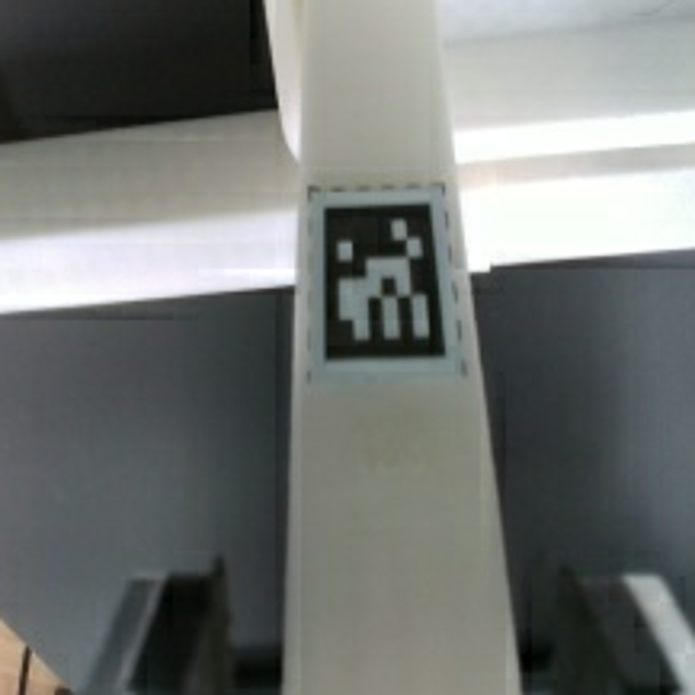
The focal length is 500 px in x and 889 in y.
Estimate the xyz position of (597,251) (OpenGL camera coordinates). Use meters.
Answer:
(0.082, 0.018, -0.165)

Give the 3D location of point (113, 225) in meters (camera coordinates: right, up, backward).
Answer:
(-0.076, 0.022, -0.167)

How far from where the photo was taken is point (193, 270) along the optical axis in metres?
0.173

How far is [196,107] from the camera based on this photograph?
7.02 inches

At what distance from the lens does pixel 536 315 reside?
0.226 metres

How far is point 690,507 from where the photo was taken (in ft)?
0.981

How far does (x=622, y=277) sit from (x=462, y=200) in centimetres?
9.8

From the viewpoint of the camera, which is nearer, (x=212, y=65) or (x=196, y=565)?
(x=212, y=65)

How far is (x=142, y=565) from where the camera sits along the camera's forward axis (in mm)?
355

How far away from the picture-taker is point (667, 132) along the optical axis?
14.6cm

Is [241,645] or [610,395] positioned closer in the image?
[610,395]

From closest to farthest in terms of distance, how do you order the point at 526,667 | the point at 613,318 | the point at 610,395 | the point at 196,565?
the point at 613,318
the point at 610,395
the point at 196,565
the point at 526,667

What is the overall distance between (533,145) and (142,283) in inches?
5.13

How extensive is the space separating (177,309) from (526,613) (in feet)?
0.919

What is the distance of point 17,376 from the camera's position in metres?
0.262

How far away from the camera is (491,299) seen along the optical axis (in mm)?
221

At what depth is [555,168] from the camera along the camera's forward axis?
154 millimetres

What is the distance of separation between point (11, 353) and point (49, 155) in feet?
0.333

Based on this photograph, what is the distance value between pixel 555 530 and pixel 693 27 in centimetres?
20.1

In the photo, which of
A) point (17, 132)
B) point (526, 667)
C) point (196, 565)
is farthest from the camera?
point (526, 667)

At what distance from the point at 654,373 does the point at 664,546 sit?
116 millimetres

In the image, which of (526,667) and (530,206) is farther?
(526,667)

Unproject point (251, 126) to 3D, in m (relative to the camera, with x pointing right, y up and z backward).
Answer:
(-0.033, 0.043, -0.176)
